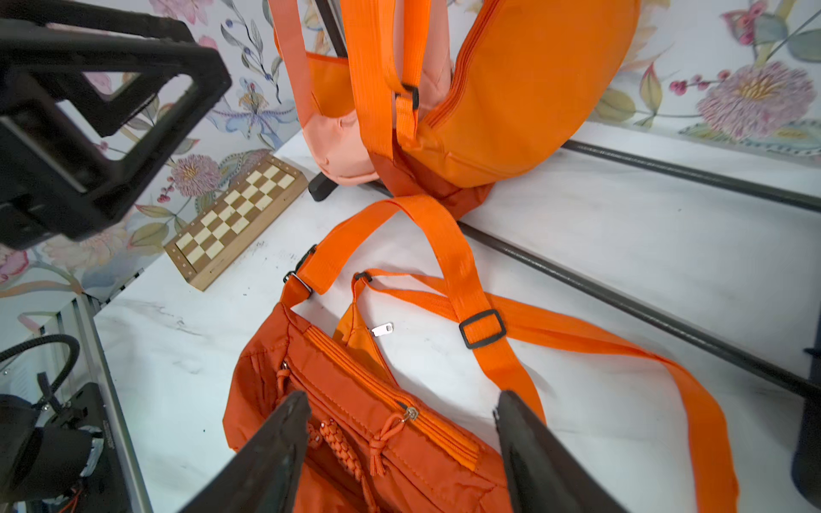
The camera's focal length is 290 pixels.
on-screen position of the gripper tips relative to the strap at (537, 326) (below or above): Below
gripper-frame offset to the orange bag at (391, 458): Left 0.9 centimetres, down 18.2 centimetres and forward 8.6 centimetres
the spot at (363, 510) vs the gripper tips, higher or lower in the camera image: Lower
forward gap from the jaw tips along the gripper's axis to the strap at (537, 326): 16.8 centimetres
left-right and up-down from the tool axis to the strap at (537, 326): Right 13.8 centimetres and down 11.3 centimetres
